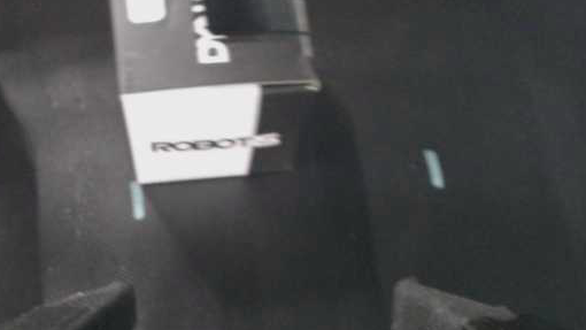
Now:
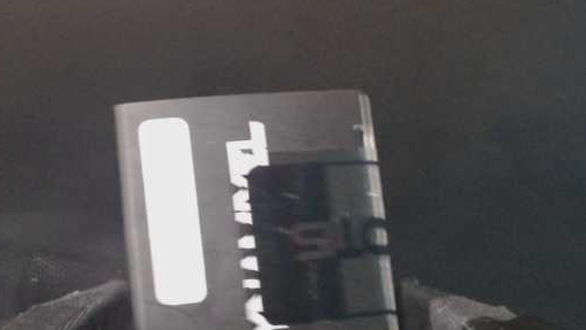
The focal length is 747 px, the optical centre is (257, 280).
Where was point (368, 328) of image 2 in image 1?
[292, 41]
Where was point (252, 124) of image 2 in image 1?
out of view
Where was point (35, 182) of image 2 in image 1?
[42, 23]
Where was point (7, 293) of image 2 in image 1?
[24, 103]
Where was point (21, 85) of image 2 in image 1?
out of view
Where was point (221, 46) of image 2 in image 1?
out of view
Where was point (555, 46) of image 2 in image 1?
out of view
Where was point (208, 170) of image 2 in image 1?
out of view
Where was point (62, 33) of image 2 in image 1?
out of view
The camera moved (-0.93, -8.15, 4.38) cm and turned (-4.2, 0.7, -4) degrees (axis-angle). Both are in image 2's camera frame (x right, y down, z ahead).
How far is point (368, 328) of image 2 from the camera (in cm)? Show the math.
In image 1: (292, 41)
Lens distortion: small
Without the rotation = (292, 41) rotated by (4.2, -0.7, 4) degrees = (303, -18)
Disparity in y = -18 − 328 = -346 px
Pixels from centre = -18 − 280 = -298 px
Depth = (focal length × move down − pixels from centre × move ahead) ÷ disparity = (747 × (-8.15) − (-298) × 4.38) ÷ (-346) = (-6088.05 − (-1305.24)) ÷ (-346) = -4782.81 ÷ (-346) = 13.8 cm
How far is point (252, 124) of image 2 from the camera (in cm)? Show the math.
In image 1: out of view, so can't triangulate
Estimated depth ≈ 14.3 cm
